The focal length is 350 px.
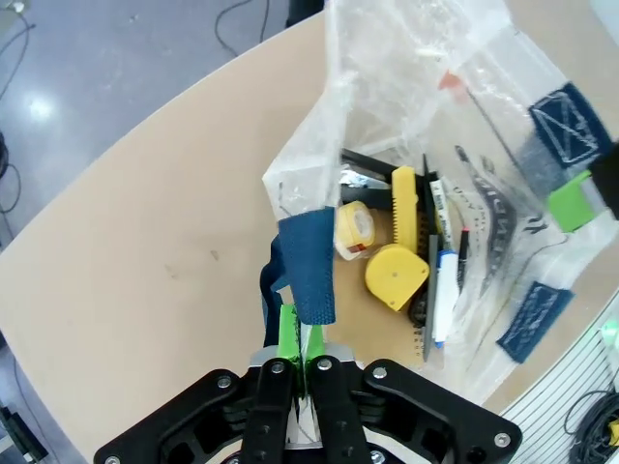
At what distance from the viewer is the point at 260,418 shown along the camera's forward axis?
0.274ft

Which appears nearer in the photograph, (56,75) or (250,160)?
(250,160)

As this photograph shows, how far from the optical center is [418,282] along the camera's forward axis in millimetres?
345

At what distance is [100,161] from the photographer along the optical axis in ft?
1.274

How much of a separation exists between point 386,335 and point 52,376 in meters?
0.470

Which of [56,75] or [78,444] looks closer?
[78,444]

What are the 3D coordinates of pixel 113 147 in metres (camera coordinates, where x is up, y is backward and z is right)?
(0.113, -0.390, -0.248)

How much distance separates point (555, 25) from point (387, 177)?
45.5 cm

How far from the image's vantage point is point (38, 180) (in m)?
1.243

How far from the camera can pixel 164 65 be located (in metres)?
1.280

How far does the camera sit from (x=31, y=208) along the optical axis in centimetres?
124.0

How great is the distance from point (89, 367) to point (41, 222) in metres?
0.209

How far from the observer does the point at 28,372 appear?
0.379m

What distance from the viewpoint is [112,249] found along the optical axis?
388 millimetres

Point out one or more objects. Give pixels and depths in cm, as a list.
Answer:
- blue strap (308,266): 12.1 cm
- tan packet (372,313): 39.8 cm

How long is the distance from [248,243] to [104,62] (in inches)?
57.36

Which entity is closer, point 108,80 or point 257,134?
point 257,134

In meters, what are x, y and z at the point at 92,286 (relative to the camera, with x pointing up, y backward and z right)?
(-0.064, -0.386, -0.276)
